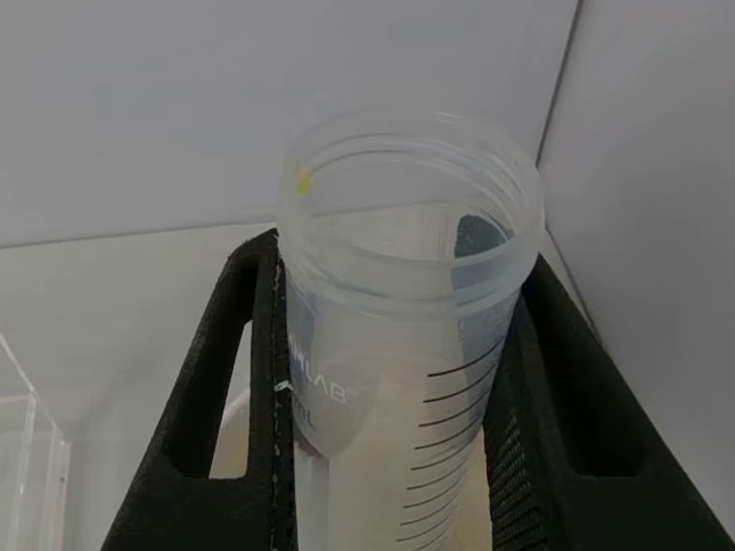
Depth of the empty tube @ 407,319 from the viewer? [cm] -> 9.7 centimeters
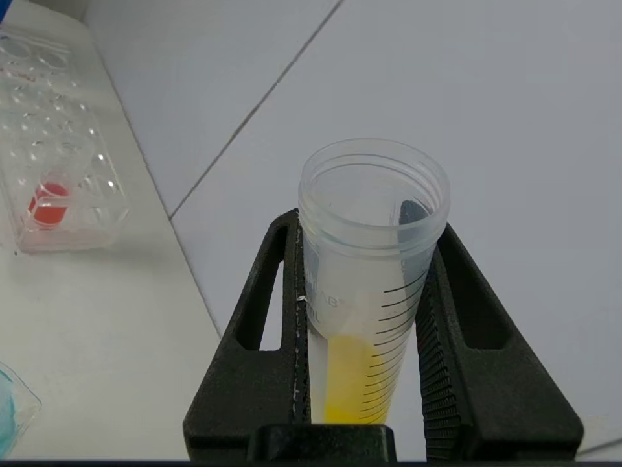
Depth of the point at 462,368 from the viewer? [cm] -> 7.5 centimeters
